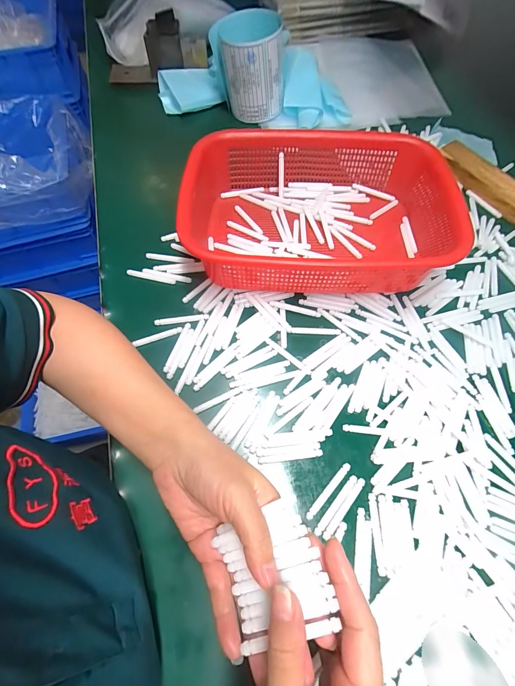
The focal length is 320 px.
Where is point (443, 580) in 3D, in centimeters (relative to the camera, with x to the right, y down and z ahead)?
(14.6, 18.6, 24.8)

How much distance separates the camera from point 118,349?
284 millimetres

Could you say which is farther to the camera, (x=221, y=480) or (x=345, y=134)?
(x=345, y=134)

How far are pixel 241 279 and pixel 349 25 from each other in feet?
2.009

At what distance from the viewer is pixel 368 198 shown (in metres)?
0.414

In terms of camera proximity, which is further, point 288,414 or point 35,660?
point 288,414

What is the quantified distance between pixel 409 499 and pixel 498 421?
0.400ft

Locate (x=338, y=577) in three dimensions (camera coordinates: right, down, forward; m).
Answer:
(0.047, 0.137, 0.185)

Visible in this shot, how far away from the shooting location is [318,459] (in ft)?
0.957

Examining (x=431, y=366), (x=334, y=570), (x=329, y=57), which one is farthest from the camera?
(x=329, y=57)

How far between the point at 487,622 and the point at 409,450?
5.01 inches

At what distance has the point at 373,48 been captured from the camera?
0.584 meters

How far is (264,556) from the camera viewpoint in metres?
0.189

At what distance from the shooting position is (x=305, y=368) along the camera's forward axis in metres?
0.327

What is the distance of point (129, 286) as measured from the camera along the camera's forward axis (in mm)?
372

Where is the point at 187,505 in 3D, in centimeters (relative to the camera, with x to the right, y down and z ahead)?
(-5.0, 11.5, 22.3)

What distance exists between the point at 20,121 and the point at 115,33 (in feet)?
1.148

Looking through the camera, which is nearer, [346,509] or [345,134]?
[346,509]

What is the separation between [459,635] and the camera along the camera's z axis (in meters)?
0.232

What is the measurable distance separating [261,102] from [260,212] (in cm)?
19.1

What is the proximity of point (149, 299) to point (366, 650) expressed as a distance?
0.342m

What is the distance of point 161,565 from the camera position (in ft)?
0.835

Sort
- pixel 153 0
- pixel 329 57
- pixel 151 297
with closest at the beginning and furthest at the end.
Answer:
1. pixel 151 297
2. pixel 153 0
3. pixel 329 57
